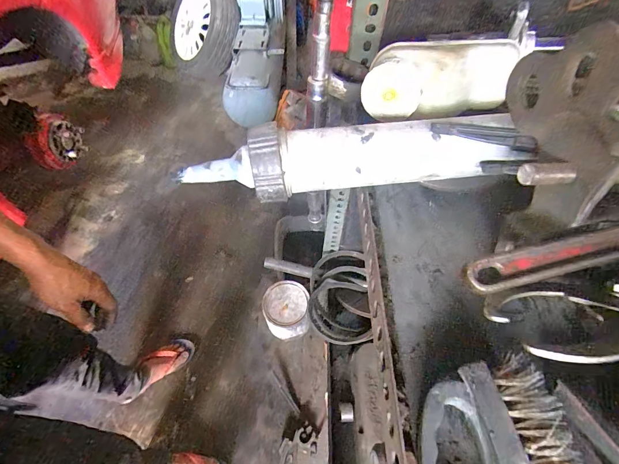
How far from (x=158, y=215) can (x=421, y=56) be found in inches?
56.69

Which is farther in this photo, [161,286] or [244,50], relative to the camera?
[244,50]

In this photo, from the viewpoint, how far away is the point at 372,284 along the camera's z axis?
0.262 metres

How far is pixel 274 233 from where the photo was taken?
1443 mm

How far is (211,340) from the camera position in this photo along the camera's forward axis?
118.3 centimetres

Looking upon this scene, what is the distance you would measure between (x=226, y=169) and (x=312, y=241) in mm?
1128

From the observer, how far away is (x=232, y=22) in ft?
5.706

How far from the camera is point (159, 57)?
80.73 inches

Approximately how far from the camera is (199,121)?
1.825 metres

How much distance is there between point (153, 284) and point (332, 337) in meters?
0.953

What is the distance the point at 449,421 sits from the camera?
20.8cm

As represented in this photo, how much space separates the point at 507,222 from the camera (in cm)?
26.6

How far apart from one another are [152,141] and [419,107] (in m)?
1.787

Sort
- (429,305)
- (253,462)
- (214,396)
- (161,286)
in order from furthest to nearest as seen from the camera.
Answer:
(161,286) → (214,396) → (253,462) → (429,305)

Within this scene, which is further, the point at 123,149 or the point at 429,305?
the point at 123,149

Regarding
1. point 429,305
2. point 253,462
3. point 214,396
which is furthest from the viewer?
point 214,396

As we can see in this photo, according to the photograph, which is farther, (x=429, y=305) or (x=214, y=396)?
(x=214, y=396)

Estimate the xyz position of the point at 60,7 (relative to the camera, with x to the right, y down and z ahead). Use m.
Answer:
(-0.823, -0.743, 1.060)

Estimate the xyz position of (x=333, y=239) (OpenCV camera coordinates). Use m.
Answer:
(0.056, 0.018, 0.737)

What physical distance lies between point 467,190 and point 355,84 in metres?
0.173

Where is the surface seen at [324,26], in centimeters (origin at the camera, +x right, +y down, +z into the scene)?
(1.6, -21.0, 32.9)

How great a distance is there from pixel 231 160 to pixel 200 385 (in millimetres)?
1061

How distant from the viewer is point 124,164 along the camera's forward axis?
1.661m
